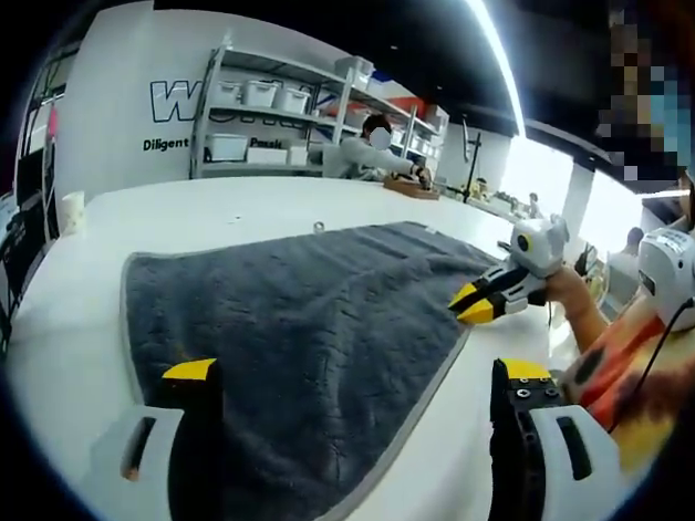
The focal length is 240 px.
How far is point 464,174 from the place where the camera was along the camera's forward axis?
5.153 m

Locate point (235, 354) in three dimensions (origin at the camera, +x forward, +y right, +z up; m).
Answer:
(0.168, -0.094, -0.078)

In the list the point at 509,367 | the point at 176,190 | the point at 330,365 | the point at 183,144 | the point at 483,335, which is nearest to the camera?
the point at 509,367

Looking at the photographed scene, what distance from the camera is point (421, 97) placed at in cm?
409.6

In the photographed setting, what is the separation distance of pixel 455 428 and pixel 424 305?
171 millimetres

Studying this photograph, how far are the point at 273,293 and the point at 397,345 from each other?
14.5 cm

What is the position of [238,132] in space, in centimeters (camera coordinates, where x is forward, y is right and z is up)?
(217.4, -125.2, 145.6)

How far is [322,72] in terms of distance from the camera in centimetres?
191.3

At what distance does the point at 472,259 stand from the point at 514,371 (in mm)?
462

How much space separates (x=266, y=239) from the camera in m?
0.386

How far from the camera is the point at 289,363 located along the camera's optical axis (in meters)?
0.175

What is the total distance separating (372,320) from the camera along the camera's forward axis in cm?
24.7

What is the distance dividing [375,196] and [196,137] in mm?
2107

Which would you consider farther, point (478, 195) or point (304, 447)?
point (478, 195)

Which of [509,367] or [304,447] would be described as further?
[304,447]

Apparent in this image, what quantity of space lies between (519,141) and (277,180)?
6.201 m

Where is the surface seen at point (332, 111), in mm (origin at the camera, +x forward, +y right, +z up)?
(2613, -208, 1947)

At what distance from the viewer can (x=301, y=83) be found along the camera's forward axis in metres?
2.335

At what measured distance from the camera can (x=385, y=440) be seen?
12.5 centimetres

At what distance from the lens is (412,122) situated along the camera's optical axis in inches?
128.20

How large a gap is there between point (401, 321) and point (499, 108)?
225.27 inches

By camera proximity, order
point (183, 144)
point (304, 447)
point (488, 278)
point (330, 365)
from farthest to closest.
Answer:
point (183, 144) > point (488, 278) > point (330, 365) > point (304, 447)

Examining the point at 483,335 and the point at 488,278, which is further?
the point at 488,278
